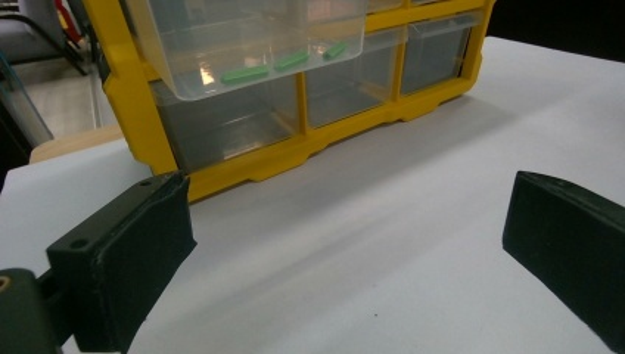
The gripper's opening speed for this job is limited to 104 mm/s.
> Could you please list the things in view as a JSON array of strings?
["yellow drawer cabinet", "clear plastic drawers", "small green pieces", "dark gripper fingers", "white surface", "chair"]
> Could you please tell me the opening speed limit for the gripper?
104 mm/s
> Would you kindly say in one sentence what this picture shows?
It shows a gripper's two dark fingers in front of a yellow cabinet with clear drawers on a white surface.
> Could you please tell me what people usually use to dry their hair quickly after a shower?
A hair dryer
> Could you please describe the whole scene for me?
A yellow cabinet with clear plastic drawers stands on a white surface, and one drawer is pulled out with some small green pieces inside. Two dark gripper fingers reach in from the left and right edges. Part of a chair can be seen in the background at the upper left.
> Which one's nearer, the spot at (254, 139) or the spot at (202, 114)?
the spot at (202, 114)
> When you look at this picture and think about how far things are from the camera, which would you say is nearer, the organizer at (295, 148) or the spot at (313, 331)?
the spot at (313, 331)
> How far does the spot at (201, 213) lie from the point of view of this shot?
0.263 meters
